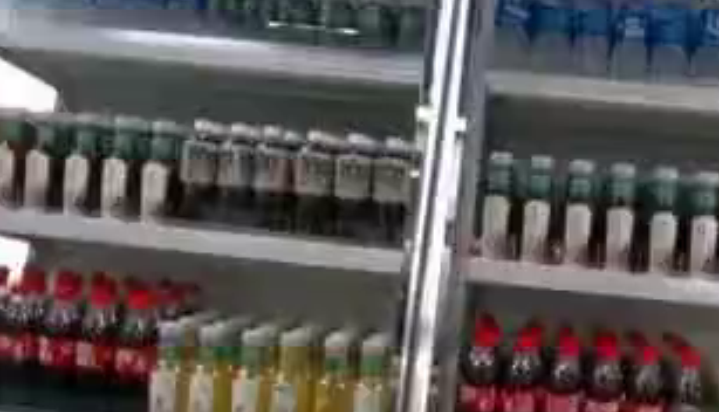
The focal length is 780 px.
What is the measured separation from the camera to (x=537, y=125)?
1.554 metres

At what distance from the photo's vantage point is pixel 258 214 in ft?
4.861

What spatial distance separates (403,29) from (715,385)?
855mm

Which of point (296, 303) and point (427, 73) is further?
point (296, 303)

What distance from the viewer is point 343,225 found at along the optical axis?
1450 mm

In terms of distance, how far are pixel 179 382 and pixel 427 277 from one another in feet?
1.638

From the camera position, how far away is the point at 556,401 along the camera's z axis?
1.268m

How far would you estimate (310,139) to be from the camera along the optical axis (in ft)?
4.801

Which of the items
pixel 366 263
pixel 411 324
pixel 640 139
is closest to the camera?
pixel 411 324

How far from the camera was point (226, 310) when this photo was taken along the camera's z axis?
5.638 feet

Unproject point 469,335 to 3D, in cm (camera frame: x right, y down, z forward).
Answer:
(19.2, 22.4, 132.4)

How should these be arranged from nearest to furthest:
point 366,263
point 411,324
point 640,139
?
point 411,324 < point 366,263 < point 640,139

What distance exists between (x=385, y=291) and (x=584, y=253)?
0.481 m

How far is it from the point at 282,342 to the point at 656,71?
841 mm

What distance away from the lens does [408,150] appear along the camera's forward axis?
143.3cm

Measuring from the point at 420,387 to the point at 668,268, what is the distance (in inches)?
19.10

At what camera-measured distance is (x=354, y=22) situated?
1.500 metres

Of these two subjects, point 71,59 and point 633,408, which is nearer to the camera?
point 633,408

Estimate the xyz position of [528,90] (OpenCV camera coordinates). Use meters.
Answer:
(0.304, -0.208, 1.382)

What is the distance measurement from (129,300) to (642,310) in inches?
38.79

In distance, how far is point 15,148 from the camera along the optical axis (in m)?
1.580

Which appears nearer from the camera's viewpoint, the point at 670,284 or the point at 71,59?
the point at 670,284

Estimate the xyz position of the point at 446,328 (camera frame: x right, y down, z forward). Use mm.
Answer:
(144, 202, 1268)
